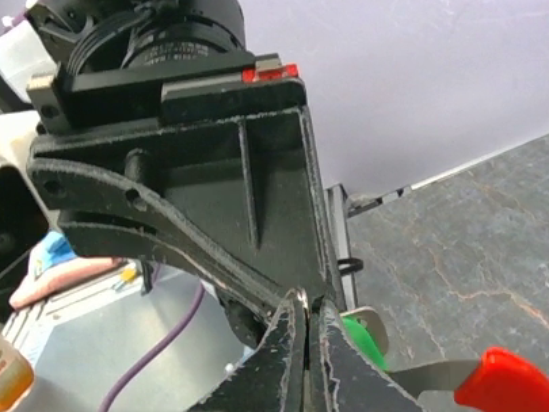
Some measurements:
- Which would the camera see as farther away: the point at (372, 373) or the point at (515, 283)?
a: the point at (372, 373)
b: the point at (515, 283)
- b
- Work out how far the point at (540, 75) is from the camera's viewpoint.
a: 13.4 inches
b: 28.2 inches
c: 6.4 inches
- b
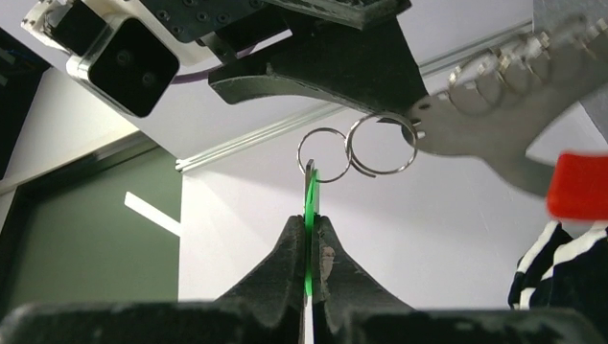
- Which would the camera see as farther away: the point at (361, 192) or the point at (77, 131)?
a: the point at (77, 131)
b: the point at (361, 192)
- a
- Work out how far the point at (345, 36) is from the camera's viewpoint.
a: 3.7 inches
b: 7.3 inches
- b
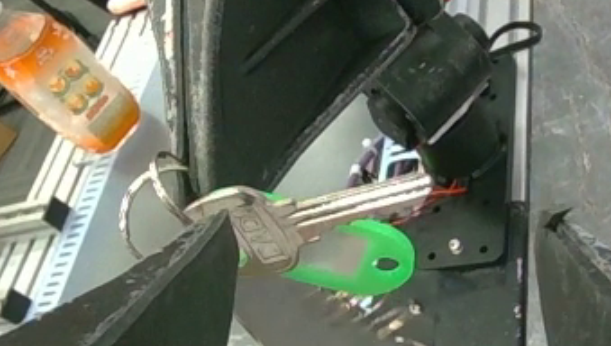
- Which would the camera see as farther away: the point at (208, 238) or the point at (258, 62)?
a: the point at (258, 62)
b: the point at (208, 238)
- a
- Work out how far the point at (444, 36) is from the camera's viewpoint.
a: 13.2 inches
b: 19.5 inches
- b
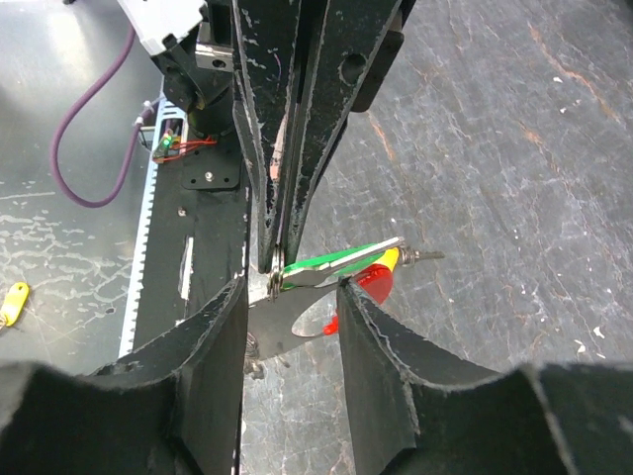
- Which would the camera see as farther away: the point at (485, 44) or the point at (145, 216)?
a: the point at (485, 44)
b: the point at (145, 216)
- a
- Work out how far the point at (597, 42) is from the camera's viewpoint.
a: 47.6 inches
b: 22.3 inches
c: 216.0 inches
d: 101.4 inches
- b
